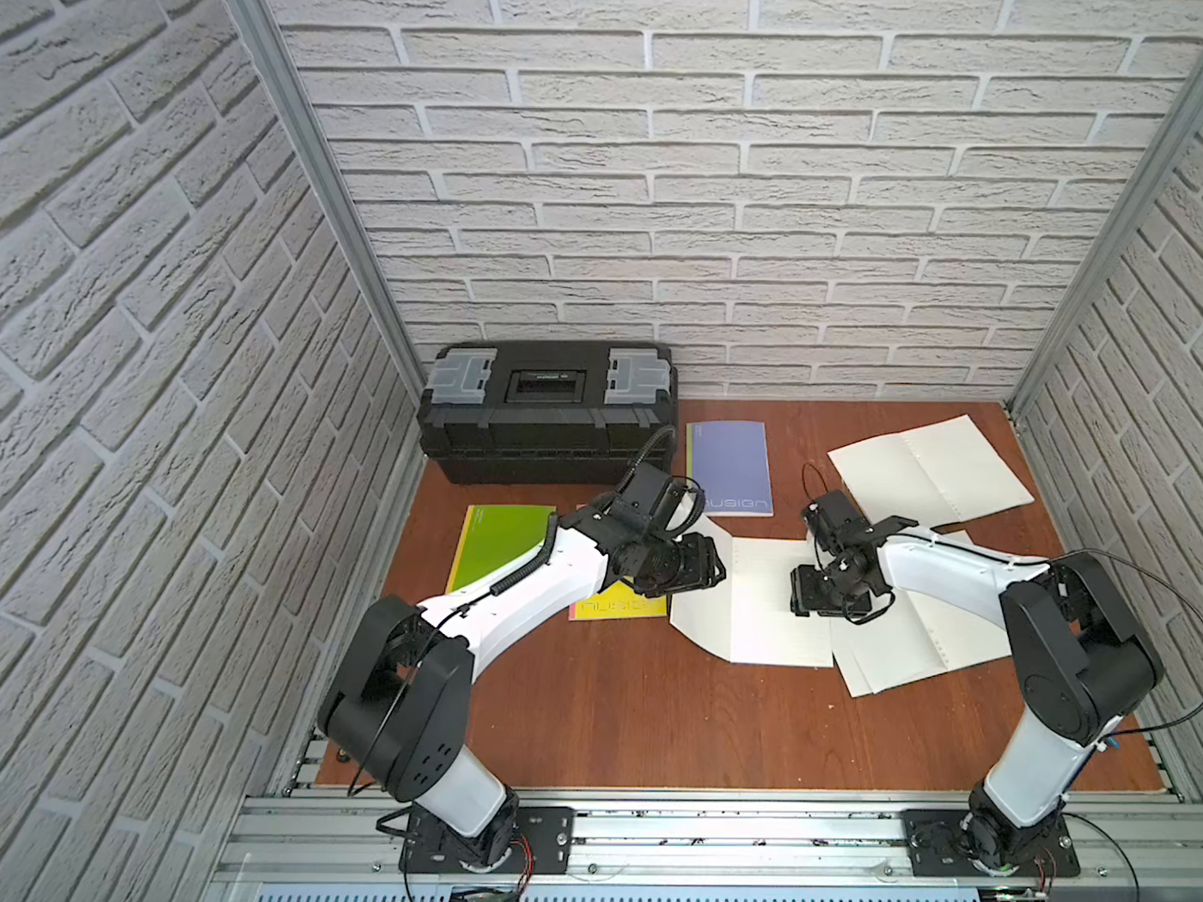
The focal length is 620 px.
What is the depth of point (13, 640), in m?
0.504
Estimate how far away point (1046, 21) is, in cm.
77.0
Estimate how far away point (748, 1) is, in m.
0.752
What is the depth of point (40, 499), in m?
0.520
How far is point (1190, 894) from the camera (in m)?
0.767
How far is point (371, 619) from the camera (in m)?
0.463
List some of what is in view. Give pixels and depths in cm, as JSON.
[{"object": "black plastic toolbox", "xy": [500, 411], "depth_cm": 97.2}, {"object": "aluminium base rail", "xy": [655, 864], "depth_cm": 74.9}]
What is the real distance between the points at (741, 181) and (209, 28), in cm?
66.7
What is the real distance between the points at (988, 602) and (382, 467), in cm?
100.7
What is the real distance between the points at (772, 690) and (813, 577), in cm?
17.0
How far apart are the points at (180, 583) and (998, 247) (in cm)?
121.1
